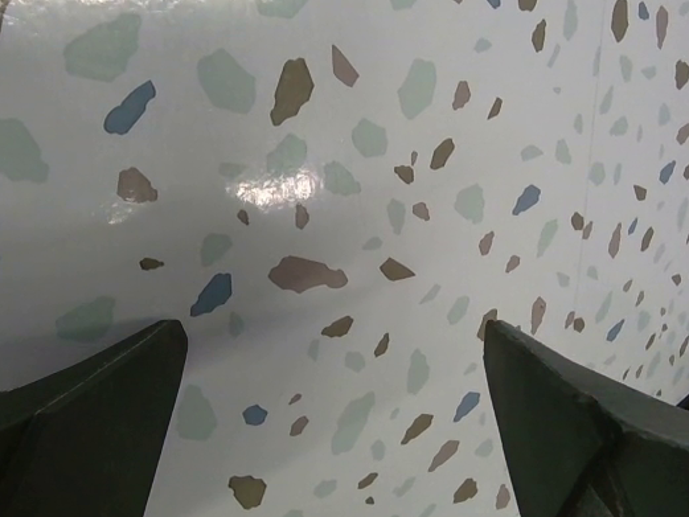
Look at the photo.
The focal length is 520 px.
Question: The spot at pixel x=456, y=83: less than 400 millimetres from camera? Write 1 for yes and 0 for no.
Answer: 1

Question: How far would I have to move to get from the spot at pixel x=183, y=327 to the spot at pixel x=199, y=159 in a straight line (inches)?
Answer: Looks like 1.9 inches.

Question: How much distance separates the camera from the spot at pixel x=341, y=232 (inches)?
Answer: The depth is 7.0 inches.

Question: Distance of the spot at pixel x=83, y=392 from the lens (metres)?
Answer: Looks like 0.095 metres.

